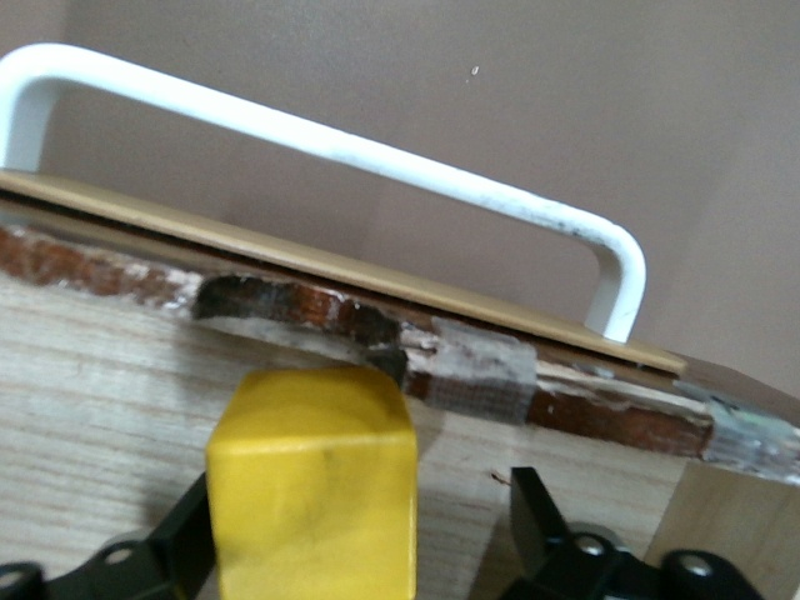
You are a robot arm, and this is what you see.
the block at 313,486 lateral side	left
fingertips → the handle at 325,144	110 millimetres
